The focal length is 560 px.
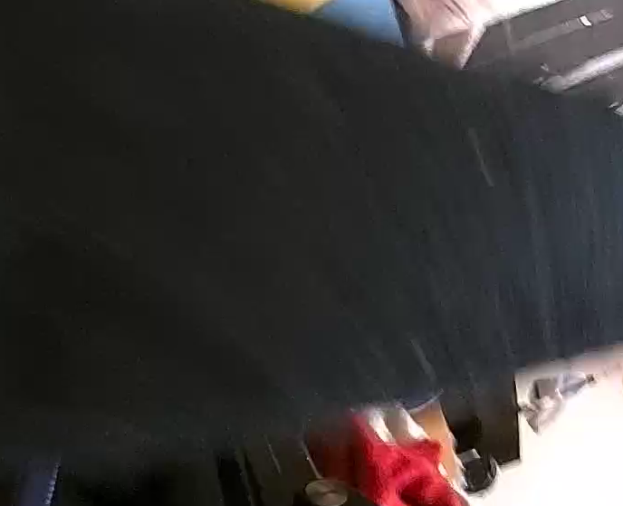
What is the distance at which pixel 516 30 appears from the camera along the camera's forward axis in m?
1.54

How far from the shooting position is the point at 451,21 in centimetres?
104.0

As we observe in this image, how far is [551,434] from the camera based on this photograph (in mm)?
3177

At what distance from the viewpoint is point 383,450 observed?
551mm

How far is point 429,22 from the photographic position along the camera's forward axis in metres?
1.05

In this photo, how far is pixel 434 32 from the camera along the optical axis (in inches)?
41.75

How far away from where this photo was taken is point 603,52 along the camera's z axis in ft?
5.11

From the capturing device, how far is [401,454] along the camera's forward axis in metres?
0.56

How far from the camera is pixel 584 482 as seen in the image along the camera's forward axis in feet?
9.71
